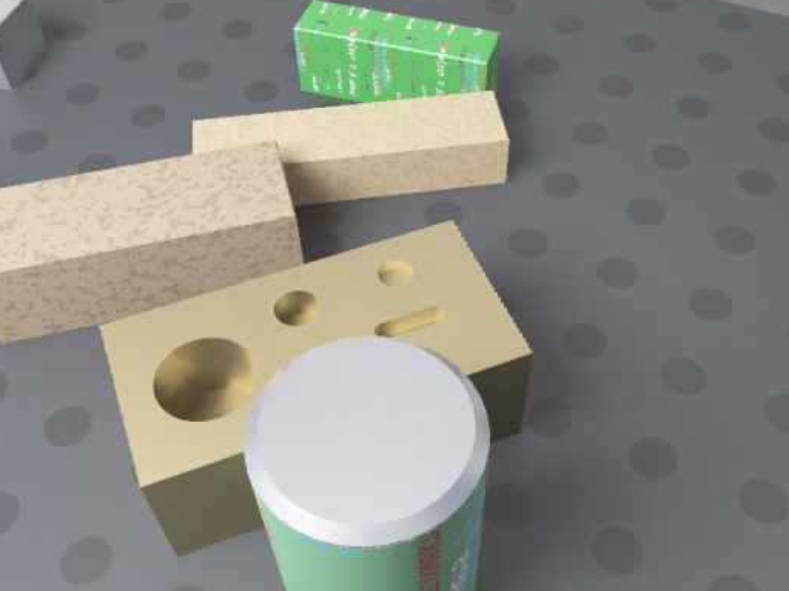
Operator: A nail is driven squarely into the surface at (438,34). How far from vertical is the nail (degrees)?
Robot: 0 degrees
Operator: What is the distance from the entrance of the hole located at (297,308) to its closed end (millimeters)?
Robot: 14 mm
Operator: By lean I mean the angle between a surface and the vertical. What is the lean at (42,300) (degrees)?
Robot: 0 degrees
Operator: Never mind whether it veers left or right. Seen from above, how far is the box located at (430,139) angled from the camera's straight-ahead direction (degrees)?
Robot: 85 degrees
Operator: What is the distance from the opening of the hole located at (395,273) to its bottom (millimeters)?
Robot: 5 mm
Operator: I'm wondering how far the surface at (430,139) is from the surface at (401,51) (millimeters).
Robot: 62 mm
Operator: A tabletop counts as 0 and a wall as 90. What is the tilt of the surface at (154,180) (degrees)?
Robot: 0 degrees
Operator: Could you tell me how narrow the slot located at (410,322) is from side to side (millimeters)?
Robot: 8 mm
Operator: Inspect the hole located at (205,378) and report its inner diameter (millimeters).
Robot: 38 mm
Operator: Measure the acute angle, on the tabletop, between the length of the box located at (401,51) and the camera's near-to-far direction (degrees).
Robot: 69 degrees
